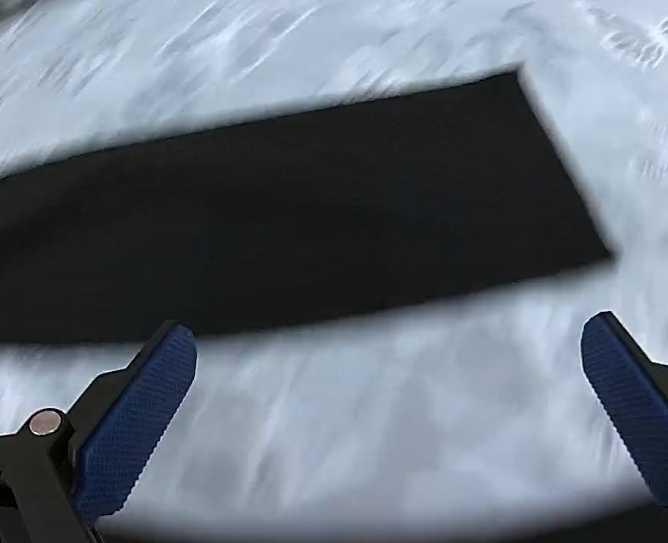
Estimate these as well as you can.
What distance separates the point at x=151, y=358 from the camera?
(A) 10.1cm
(B) 6.1cm
(C) 16.7cm
Answer: A
The point at x=151, y=358 and the point at x=108, y=389: distance?
Answer: 1.4cm
Is the point at x=469, y=228 more distant from the camera than 10cm?
(A) No
(B) Yes
Answer: B
For this photo, is the point at x=85, y=203 or the point at x=362, y=293 closer to the camera?
(A) the point at x=85, y=203
(B) the point at x=362, y=293
Answer: B
the point at x=630, y=212 or the point at x=108, y=389 nearer to camera
(A) the point at x=108, y=389
(B) the point at x=630, y=212
Answer: A
Please report the distance between the lens and the point at x=178, y=120.
(A) 32.7cm
(B) 124.7cm
(C) 51.1cm
(D) 79.9cm
Answer: A
distance from the point at x=178, y=120 to the point at x=630, y=212?
(A) 30.8cm
(B) 116.1cm
(C) 59.8cm
Answer: A
